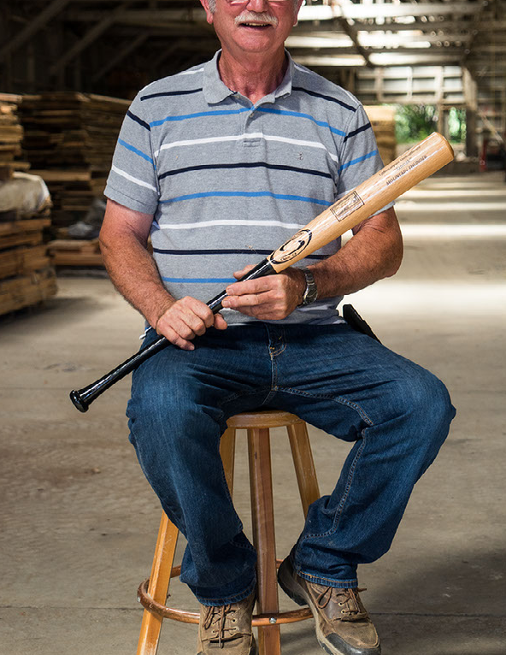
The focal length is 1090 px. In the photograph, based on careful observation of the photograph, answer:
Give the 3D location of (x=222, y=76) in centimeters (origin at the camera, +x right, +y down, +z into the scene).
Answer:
(-8, -64, 276)

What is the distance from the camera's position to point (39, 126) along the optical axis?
12.9 m

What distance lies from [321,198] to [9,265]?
6.11 metres

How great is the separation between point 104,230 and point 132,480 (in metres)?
1.81

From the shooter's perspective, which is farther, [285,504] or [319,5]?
[319,5]

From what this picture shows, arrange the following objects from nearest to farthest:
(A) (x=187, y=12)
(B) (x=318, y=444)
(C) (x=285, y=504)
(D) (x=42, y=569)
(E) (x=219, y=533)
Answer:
1. (E) (x=219, y=533)
2. (D) (x=42, y=569)
3. (C) (x=285, y=504)
4. (B) (x=318, y=444)
5. (A) (x=187, y=12)

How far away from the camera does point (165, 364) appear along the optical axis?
2.42 meters

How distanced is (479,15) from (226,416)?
83.6 feet

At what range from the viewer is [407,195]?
27.2 m

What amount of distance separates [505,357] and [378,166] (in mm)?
4156

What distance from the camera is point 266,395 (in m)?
2.54

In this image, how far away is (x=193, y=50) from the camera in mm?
32567

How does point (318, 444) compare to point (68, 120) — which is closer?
point (318, 444)

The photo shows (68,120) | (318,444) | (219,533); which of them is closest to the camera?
(219,533)

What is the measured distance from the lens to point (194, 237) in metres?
2.63

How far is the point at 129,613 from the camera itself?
3.06 metres

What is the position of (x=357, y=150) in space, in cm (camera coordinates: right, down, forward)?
(26, -44, 273)

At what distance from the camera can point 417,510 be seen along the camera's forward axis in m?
3.95

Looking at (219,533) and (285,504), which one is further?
(285,504)

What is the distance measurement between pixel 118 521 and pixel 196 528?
1.62 meters

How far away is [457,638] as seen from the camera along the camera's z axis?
2895 millimetres

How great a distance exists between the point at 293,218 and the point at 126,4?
2252 cm

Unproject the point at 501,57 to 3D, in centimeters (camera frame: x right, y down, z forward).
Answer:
(875, -950, 3823)
